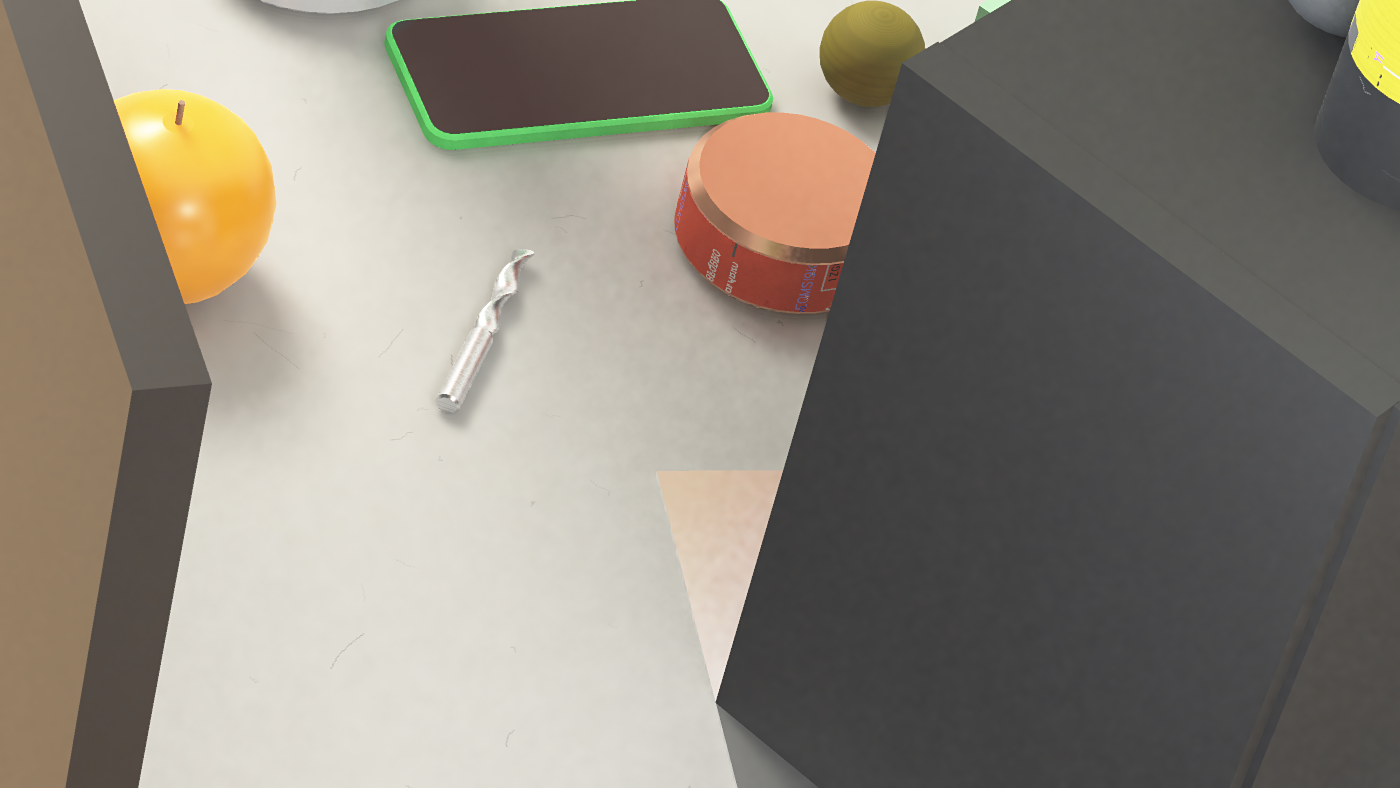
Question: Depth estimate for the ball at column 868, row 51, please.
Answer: About 7.0 feet.

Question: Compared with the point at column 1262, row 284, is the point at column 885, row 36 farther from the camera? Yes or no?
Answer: Yes.

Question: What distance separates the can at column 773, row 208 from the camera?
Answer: About 6.7 feet.

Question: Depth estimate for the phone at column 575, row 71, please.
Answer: About 7.0 feet.

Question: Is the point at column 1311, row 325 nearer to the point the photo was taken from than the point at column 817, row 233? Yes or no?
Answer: Yes.

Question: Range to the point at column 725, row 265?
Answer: About 6.7 feet.

